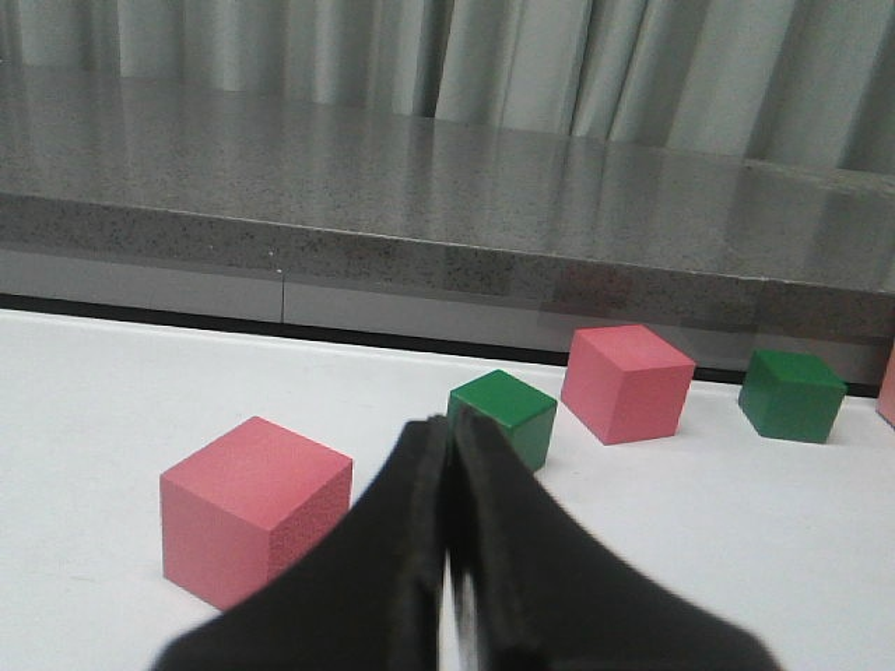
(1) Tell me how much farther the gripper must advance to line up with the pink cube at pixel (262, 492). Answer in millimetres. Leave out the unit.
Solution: 156
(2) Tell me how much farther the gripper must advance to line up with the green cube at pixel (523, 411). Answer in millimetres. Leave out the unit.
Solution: 261
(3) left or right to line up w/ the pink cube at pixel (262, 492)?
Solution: left
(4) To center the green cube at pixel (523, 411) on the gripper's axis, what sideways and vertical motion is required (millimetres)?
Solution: 48 to the right / 128 down
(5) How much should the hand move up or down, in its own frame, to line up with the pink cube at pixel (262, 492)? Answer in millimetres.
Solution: 108 down
